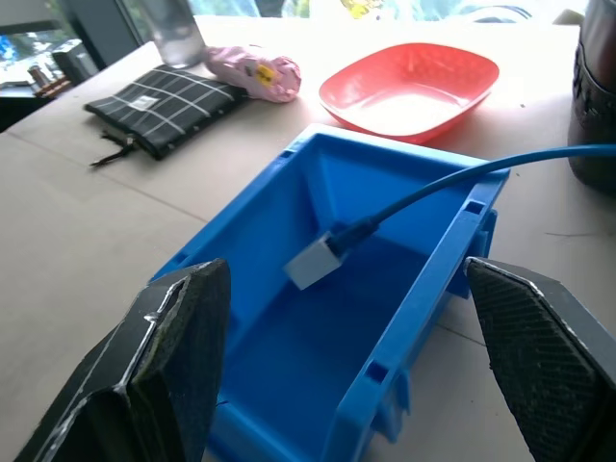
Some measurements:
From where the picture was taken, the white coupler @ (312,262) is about 247 mm away.
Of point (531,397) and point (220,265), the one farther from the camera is point (220,265).
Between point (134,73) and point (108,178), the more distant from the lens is point (134,73).
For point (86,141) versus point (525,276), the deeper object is point (86,141).
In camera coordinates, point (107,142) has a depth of 555 mm.
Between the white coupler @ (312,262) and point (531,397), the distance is 180 mm.
